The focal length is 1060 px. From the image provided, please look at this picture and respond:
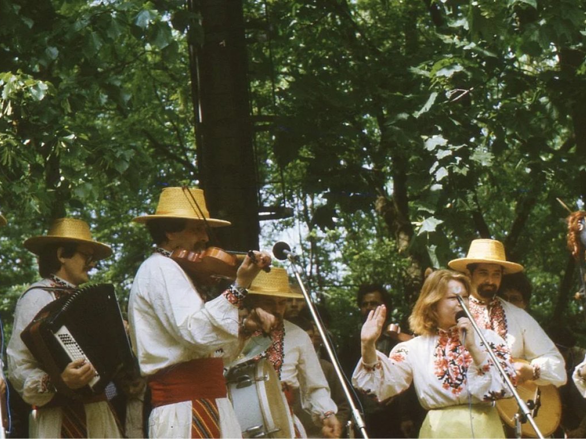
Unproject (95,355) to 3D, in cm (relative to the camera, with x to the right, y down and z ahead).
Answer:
(-109, 75, 585)

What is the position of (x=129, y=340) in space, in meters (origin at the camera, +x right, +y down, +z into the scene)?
(-0.95, 0.71, 6.16)

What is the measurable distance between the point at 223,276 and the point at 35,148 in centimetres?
241

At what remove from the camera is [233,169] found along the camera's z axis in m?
7.63

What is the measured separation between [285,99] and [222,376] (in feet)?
13.0

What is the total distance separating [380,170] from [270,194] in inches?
257

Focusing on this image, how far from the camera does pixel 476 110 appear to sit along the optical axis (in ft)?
27.2

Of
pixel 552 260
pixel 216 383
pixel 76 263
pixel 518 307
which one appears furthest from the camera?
pixel 552 260

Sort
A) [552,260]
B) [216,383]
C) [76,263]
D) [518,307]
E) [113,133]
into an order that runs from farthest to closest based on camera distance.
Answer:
[552,260]
[113,133]
[518,307]
[76,263]
[216,383]

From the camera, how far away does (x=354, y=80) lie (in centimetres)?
956

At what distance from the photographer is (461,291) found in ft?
21.7

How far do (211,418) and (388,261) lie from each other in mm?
10051

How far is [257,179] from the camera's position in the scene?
26.6ft

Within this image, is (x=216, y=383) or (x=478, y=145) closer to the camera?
(x=216, y=383)

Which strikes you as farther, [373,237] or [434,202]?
[373,237]

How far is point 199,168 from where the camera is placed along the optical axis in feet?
25.9

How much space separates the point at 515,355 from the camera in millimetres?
7423

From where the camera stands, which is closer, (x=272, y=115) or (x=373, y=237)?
(x=272, y=115)

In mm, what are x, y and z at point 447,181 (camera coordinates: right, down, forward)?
(1171, -289, 8031)

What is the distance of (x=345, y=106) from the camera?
29.7 ft

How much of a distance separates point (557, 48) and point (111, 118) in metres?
8.82

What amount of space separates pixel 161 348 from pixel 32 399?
116 cm

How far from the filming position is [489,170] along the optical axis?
8208mm
